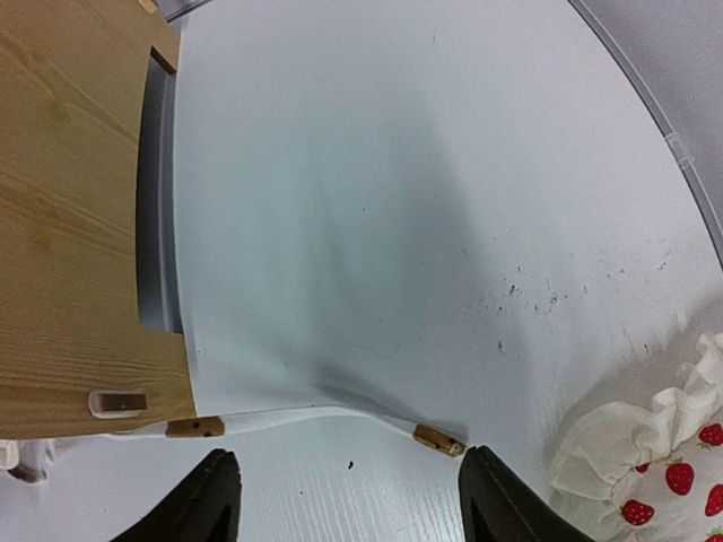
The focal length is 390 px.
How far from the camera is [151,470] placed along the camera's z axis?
0.779 feet

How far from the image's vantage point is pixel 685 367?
6.56 inches

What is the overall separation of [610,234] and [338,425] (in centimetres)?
20.5

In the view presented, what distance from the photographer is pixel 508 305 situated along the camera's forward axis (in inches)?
8.35

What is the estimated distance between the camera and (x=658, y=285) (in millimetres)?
191

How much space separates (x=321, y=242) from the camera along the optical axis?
0.248 m

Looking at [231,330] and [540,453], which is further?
[231,330]

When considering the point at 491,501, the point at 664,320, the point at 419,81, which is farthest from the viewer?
the point at 419,81

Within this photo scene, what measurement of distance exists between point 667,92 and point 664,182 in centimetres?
8.5

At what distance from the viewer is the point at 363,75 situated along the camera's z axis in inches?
10.83

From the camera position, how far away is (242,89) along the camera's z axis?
301mm

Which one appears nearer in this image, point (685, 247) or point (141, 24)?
point (685, 247)

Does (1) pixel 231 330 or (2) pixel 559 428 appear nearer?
(2) pixel 559 428

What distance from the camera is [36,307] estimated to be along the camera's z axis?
0.141 metres

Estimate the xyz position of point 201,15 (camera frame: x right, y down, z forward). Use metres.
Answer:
(-0.173, -0.292, 0.352)

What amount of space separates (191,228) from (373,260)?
14.2cm

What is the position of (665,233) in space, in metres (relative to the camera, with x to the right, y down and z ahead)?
(0.204, -0.025, 0.196)

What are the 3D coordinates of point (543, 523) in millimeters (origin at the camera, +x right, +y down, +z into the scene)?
(35, 46, 55)

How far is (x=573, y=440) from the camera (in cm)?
17.0

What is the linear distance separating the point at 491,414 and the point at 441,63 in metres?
0.248

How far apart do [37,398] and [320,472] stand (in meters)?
0.162

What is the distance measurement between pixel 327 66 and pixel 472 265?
19.8 centimetres

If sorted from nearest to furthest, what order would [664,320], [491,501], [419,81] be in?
[491,501] → [664,320] → [419,81]
